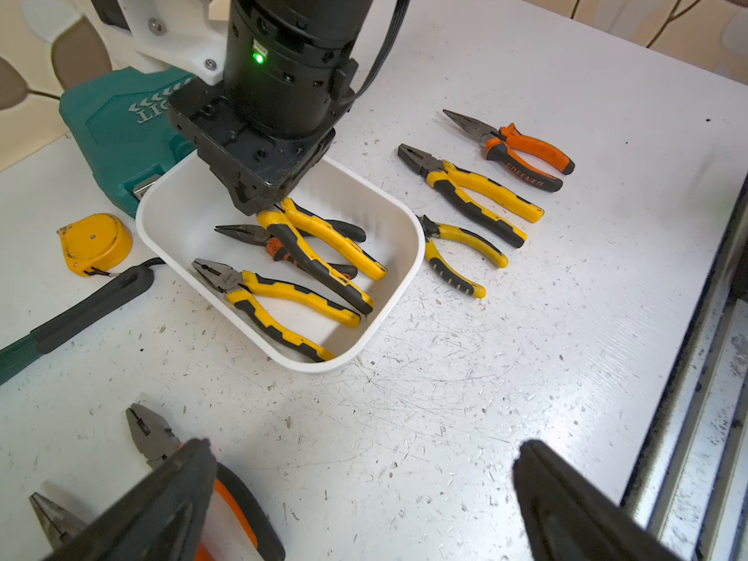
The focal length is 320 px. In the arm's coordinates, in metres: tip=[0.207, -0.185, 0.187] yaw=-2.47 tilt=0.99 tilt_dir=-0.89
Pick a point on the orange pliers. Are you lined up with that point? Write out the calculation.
Orange pliers: pixel (504, 140)
Going straight down, the gripper lands at: (370, 461)
Offset right in the picture ≈ 0.166 m
Offset up in the picture ≈ 0.320 m
Picture right, in the arm's axes = (cos(yaw), sin(yaw)) = (cos(-2.47), sin(-2.47)) = (-0.783, -0.622)
Picture up, in the arm's axes = (-sin(yaw), cos(yaw)) = (0.622, -0.783)
Move = offset right × picture right + offset up × picture up = 0.166 × (-0.783, -0.622) + 0.320 × (0.622, -0.783) = (0.069, -0.354) m
Goal = tip + move = (0.207, -0.185) + (0.069, -0.354) = (0.276, -0.539) m
Distance to move = √(0.069² + (-0.354)²) = 0.361 m
Lined up (within 0.02 m)? 0.361 ≥ 0.02, so no
